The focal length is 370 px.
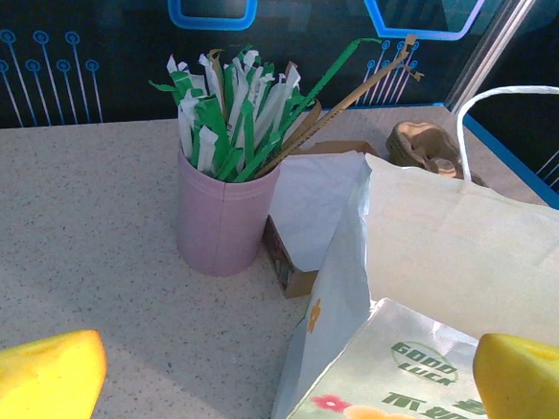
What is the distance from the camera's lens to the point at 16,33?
483 millimetres

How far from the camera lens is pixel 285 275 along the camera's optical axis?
0.435 m

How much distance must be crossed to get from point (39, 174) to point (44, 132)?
0.090 m

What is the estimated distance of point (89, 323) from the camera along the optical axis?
38.1 centimetres

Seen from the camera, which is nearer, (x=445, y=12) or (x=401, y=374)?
(x=401, y=374)

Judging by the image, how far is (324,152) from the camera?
0.592 m

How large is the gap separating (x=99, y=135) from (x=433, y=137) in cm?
54.4

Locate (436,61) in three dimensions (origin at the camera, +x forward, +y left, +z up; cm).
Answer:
(80.5, -34.0, 31.9)

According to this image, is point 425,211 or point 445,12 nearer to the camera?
point 425,211

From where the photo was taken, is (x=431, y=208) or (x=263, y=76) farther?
(x=263, y=76)

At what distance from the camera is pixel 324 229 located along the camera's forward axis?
49.2cm

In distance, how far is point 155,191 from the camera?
519mm

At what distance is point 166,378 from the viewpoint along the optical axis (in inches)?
14.16

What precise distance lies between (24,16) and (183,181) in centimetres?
33.6

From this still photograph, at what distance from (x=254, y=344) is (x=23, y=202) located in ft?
1.103

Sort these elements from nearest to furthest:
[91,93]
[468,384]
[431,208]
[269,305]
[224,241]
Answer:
[468,384] → [431,208] → [224,241] → [269,305] → [91,93]

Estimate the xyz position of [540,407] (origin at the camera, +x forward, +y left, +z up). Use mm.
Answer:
(70, -50, -38)

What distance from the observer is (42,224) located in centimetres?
44.8

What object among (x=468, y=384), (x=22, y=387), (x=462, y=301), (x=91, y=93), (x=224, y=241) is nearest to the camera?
(x=22, y=387)

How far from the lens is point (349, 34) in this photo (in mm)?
674

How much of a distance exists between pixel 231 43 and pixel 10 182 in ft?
1.236

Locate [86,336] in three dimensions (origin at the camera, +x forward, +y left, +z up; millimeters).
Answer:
(88, 46, -30)

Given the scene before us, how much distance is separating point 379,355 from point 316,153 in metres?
0.443
